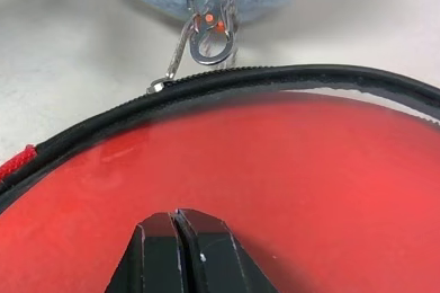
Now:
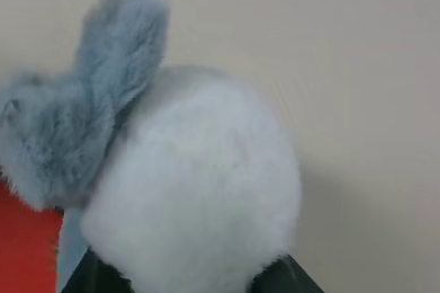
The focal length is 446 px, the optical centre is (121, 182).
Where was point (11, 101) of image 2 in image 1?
moved
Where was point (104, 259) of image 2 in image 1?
on the gripper
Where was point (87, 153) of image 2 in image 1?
moved
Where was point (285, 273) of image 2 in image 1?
on the gripper
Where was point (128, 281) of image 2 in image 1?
moved
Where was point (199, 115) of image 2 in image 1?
out of view
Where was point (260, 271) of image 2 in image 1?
moved
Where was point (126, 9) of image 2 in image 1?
moved
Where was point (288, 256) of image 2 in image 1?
on the gripper
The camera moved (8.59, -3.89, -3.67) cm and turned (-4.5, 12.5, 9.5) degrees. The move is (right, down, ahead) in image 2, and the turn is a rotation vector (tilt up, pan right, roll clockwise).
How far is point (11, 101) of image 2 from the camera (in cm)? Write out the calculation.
Match in image 1: it moved, so can't triangulate
Estimated depth: about 6.4 cm
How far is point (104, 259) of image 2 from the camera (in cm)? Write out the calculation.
Match in image 1: it moves with the camera, so can't triangulate
Estimated depth: about 7.1 cm
